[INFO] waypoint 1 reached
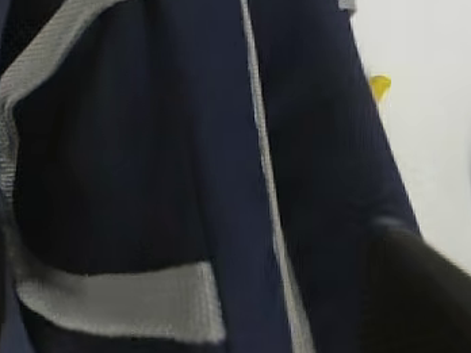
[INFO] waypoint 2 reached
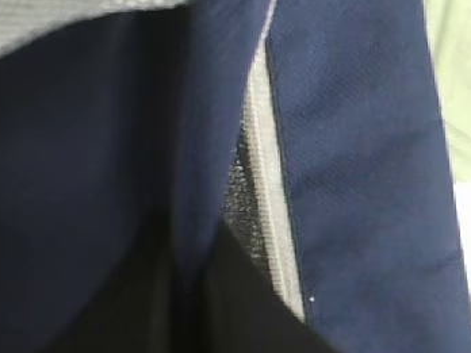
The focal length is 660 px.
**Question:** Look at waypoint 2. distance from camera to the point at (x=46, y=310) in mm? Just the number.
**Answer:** 126

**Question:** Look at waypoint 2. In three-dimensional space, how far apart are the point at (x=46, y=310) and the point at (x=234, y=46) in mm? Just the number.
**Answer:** 63

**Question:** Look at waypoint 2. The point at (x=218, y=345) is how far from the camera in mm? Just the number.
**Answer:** 79

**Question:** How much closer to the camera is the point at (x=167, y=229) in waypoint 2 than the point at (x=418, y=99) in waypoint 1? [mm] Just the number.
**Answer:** 407

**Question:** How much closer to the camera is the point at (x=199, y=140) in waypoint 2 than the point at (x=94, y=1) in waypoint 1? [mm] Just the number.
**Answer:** 96

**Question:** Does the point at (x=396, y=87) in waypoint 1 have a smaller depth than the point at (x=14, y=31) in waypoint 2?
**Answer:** No

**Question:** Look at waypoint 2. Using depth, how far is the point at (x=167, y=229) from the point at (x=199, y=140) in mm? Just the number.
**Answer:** 18

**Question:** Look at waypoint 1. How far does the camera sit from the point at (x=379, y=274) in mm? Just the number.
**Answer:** 114

